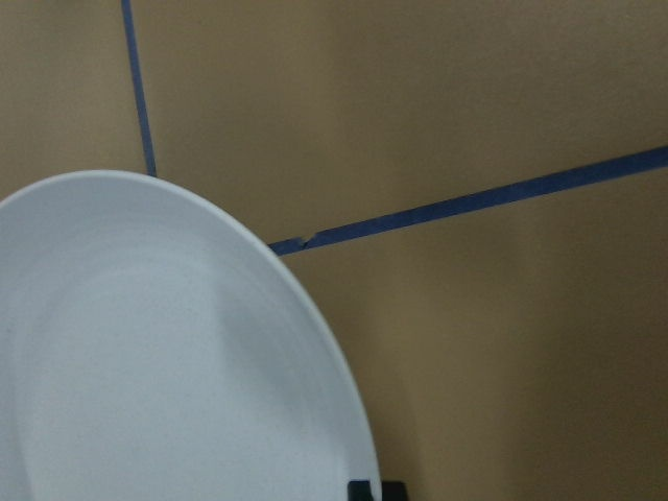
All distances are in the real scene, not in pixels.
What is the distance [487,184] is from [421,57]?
0.089 m

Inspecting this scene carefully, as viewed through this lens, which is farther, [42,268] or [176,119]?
[176,119]

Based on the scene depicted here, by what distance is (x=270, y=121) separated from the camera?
13.54 inches

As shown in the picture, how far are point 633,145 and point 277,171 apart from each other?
0.707 feet

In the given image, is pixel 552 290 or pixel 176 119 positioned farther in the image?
pixel 176 119

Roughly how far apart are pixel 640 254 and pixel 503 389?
101 millimetres

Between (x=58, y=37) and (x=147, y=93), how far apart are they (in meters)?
0.139

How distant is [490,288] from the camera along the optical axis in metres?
0.276

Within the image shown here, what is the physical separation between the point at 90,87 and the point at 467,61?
0.336 meters

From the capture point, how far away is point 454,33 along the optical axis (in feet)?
0.935

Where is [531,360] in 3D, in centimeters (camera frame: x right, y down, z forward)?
(10.8, 6.2, 26.6)

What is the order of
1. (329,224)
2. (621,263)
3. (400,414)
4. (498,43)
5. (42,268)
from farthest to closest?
1. (329,224)
2. (400,414)
3. (498,43)
4. (621,263)
5. (42,268)

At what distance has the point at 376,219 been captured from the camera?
30.7 centimetres

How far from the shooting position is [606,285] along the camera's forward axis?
0.249 metres

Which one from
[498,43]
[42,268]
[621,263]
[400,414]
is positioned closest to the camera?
[42,268]

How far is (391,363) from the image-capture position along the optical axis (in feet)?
0.994

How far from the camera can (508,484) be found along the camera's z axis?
0.892 ft

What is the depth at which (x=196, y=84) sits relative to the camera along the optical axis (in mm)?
376

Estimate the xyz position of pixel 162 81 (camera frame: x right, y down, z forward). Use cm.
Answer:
(-14.1, -13.6, 39.3)

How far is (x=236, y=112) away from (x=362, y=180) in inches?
4.61

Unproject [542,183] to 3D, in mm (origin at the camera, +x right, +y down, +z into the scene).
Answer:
(113, -36, 263)

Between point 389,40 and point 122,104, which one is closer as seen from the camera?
point 389,40

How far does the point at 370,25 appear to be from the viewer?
12.19 inches
